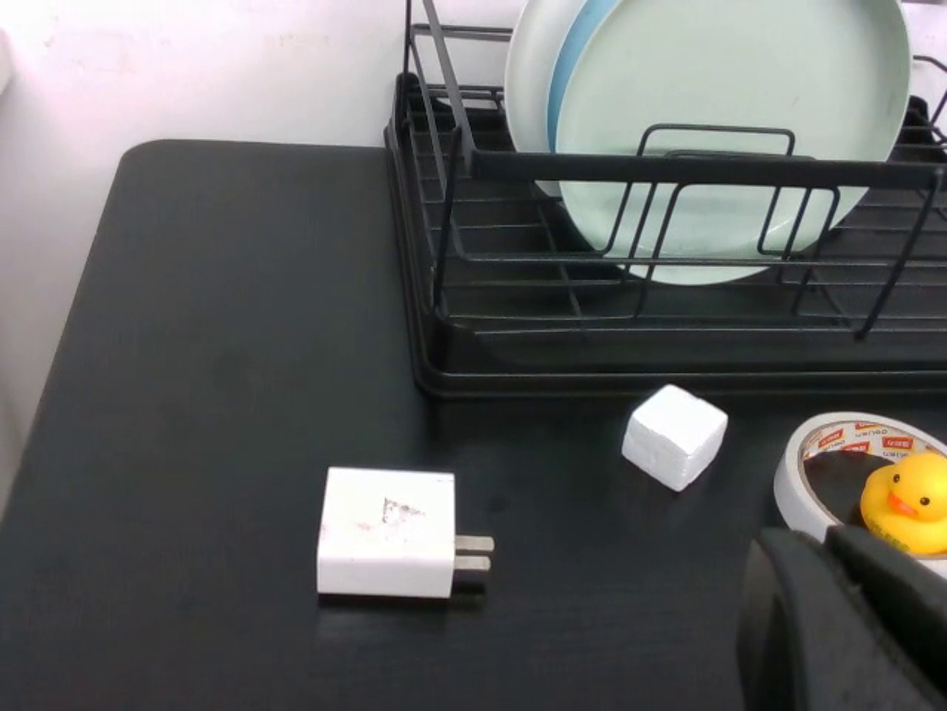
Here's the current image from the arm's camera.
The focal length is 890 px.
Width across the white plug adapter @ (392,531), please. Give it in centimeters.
5.0

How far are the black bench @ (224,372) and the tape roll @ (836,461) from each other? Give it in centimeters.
30.5

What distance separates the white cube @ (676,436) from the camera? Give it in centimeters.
40.5

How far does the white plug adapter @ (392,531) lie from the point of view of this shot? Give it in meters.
0.343

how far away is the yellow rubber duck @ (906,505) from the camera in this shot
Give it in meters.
0.385

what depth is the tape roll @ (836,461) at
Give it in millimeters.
440

